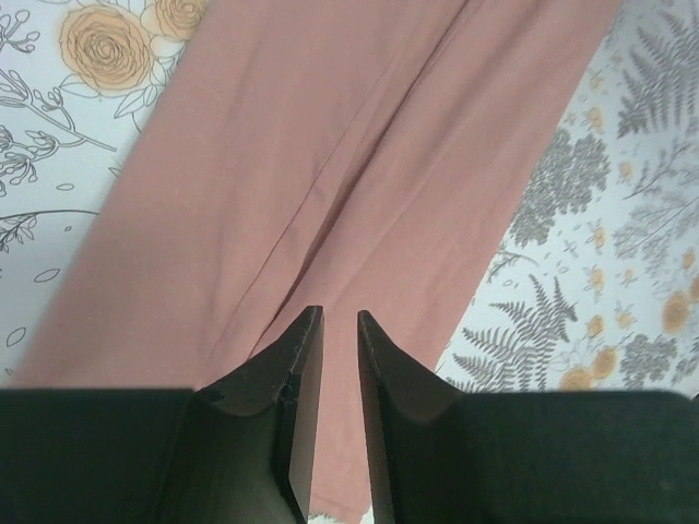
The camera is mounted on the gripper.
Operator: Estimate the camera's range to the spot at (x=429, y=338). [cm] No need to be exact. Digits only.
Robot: 30
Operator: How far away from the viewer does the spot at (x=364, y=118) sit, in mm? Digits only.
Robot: 257
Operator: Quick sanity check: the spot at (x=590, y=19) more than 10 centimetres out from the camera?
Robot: yes
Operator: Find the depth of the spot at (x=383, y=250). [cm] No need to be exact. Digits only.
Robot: 27
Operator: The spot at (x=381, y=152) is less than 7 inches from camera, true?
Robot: no
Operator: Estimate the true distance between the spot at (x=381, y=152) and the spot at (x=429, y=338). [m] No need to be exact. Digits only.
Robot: 0.13
